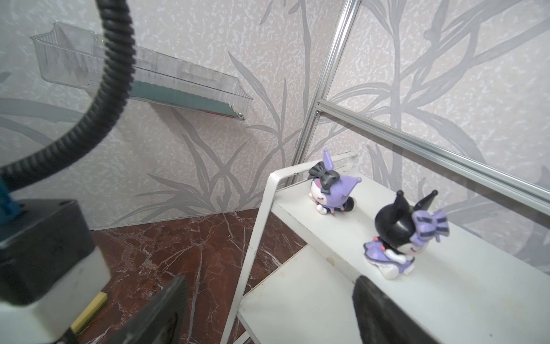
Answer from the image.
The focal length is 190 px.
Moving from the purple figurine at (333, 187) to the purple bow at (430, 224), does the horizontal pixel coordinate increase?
yes
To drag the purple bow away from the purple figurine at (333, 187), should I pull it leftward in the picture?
no
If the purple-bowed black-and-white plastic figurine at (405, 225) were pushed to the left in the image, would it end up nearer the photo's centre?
yes
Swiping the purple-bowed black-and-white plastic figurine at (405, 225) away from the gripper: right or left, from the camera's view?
right
